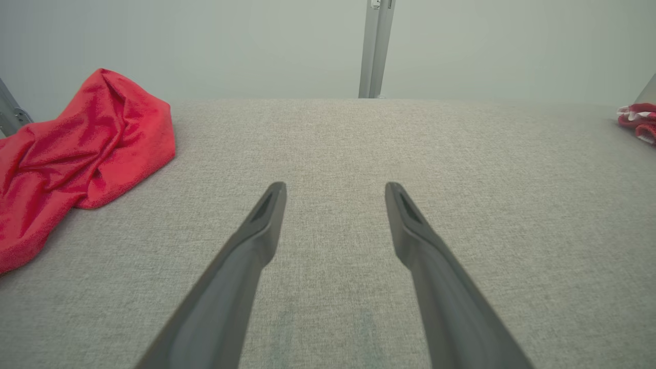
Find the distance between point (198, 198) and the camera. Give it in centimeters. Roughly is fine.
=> 22
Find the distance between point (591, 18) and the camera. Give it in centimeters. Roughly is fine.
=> 66
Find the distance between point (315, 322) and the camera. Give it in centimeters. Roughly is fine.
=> 15
